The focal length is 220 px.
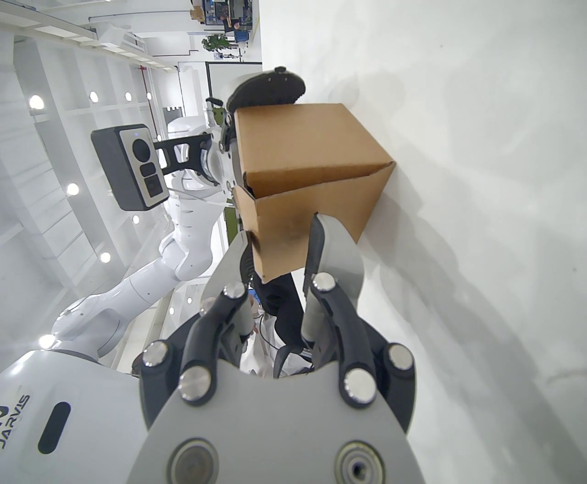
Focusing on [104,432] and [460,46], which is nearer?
[460,46]

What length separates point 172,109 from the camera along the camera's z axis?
5.670 m

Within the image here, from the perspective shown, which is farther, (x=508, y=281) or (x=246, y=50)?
(x=246, y=50)

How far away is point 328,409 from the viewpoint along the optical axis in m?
0.051

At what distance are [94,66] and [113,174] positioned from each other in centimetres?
625.6

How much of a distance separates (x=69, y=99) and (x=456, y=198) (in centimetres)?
596.2

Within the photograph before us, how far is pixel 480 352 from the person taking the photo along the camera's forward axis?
0.071 m

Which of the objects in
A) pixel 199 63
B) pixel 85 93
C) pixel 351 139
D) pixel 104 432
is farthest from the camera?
pixel 199 63

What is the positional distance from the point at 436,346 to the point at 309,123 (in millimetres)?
133

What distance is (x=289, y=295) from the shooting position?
751mm

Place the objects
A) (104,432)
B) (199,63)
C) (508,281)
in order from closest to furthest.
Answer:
(508,281), (104,432), (199,63)

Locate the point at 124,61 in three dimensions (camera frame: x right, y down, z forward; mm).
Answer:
(-3905, -3851, 4703)

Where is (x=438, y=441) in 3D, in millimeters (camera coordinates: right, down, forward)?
(70, 103, 93)

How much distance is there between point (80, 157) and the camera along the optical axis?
150.69 inches

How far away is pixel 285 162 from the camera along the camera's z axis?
0.350 ft

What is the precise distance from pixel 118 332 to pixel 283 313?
1.642ft

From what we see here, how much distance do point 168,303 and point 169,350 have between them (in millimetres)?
6056

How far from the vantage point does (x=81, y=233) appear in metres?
3.998

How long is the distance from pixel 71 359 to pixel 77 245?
508.7 centimetres

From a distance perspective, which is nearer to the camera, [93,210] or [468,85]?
[468,85]

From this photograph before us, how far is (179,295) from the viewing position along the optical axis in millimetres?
5295

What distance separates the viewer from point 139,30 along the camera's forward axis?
12.382 feet

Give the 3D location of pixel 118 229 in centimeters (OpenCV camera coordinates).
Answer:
(-382.8, 4.2, 462.9)
